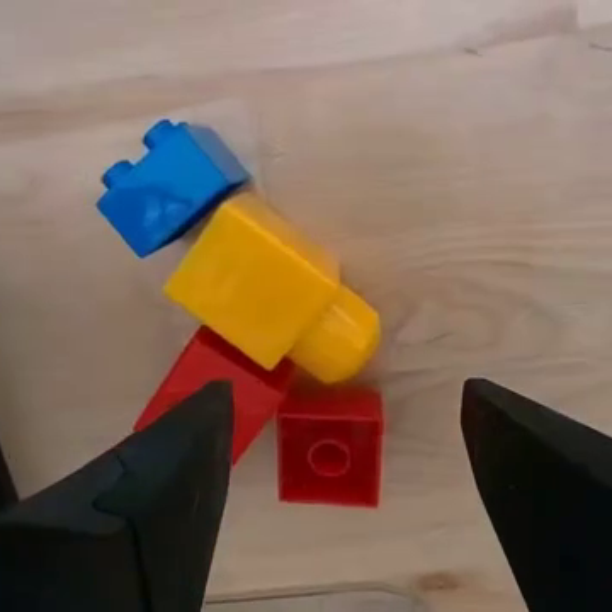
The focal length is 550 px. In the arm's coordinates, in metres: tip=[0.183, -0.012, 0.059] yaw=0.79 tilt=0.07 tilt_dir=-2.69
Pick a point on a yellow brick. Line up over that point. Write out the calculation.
Yellow brick: at (262, 284)
Spot straight below the gripper: (340, 328)
Error right in the picture ≈ -0.020 m
Error up in the picture ≈ 0.012 m
Picture right, in the arm's axes = (cos(yaw), sin(yaw)) = (cos(0.79), sin(0.79)) = (0.704, 0.710)
Picture up, in the arm's axes = (-sin(yaw), cos(yaw)) = (-0.710, 0.704)
Move = error right × picture right + error up × picture up = -0.020 × (0.704, 0.710) + 0.012 × (-0.710, 0.704) = (-0.023, -0.006) m
Goal = tip + move = (0.183, -0.012) + (-0.023, -0.006) = (0.160, -0.018) m
Length of the move = √((-0.023)² + (-0.006)²) = 0.024 m
Lined up before the move (within 0.02 m)? 0.024 ≥ 0.02, so no
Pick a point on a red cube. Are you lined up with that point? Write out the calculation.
Red cube: at (330, 446)
Spot straight below the gripper: (340, 328)
Error right in the picture ≈ -0.002 m
Error up in the picture ≈ -0.042 m
Picture right, in the arm's axes = (cos(yaw), sin(yaw)) = (cos(0.79), sin(0.79)) = (0.704, 0.710)
Picture up, in the arm's axes = (-sin(yaw), cos(yaw)) = (-0.710, 0.704)
Move = error right × picture right + error up × picture up = -0.002 × (0.704, 0.710) + (-0.042) × (-0.710, 0.704) = (0.028, -0.031) m
Goal = tip + move = (0.183, -0.012) + (0.028, -0.031) = (0.211, -0.043) m
Length of the move = √(0.028² + (-0.031)²) = 0.042 m
Lined up (within 0.02 m)? 0.042 ≥ 0.02, so no
